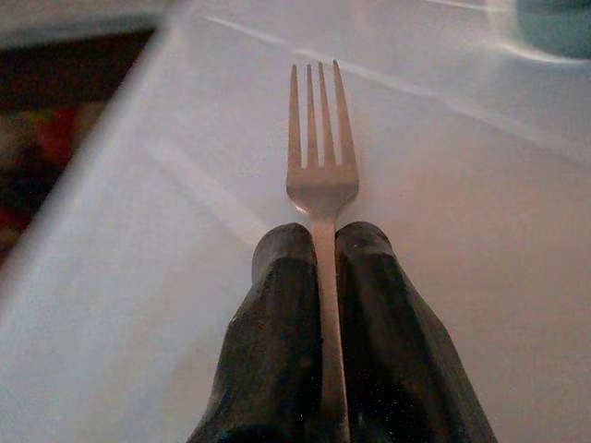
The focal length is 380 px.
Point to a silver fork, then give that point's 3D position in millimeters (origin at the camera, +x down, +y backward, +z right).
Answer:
(321, 185), at (-10, -121, 9)

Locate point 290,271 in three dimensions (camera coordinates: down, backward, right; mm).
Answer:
(11, -72, -1)

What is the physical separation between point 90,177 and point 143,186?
0.033m

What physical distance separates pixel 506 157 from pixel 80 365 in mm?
142

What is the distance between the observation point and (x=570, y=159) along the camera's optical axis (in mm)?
116

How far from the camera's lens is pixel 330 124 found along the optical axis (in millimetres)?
143

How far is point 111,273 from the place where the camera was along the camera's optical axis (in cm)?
12.1

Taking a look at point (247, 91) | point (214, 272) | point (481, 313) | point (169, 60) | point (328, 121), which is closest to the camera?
point (481, 313)

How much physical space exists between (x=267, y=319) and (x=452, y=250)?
6.3 centimetres

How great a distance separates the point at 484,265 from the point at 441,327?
0.040 metres

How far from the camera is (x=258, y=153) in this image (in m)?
0.142

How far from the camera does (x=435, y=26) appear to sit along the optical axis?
18.5 centimetres

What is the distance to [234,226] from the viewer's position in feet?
0.401

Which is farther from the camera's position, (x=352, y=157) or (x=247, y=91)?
(x=247, y=91)

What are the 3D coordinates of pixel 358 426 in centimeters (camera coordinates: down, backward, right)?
(3.7, -6.6, 1.1)

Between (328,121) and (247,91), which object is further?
(247,91)

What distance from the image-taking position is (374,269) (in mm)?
72

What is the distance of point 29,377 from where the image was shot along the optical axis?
10.0 centimetres
